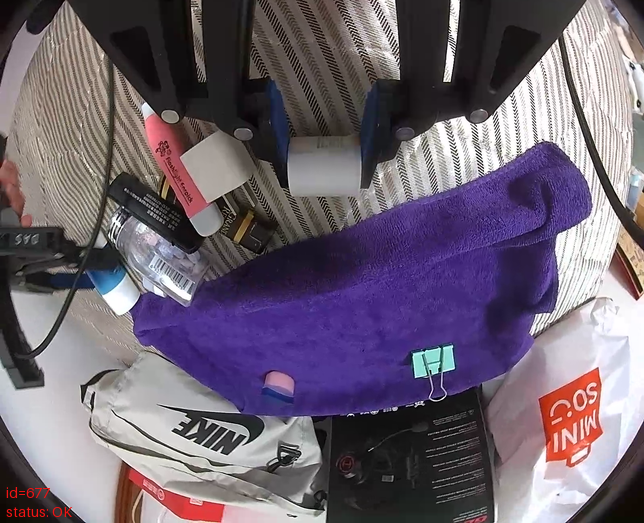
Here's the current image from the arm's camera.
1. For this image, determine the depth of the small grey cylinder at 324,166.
9.7 cm
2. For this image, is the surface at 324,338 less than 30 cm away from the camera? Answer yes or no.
yes
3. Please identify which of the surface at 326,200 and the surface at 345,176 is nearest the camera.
the surface at 345,176
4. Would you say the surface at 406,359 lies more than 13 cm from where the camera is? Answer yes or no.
yes
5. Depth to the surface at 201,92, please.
6.1 cm
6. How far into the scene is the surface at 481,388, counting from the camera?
24.1 cm
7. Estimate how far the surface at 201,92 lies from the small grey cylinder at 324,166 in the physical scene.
5.6 cm
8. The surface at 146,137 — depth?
11.2 cm
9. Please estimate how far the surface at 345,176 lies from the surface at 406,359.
19.8 cm
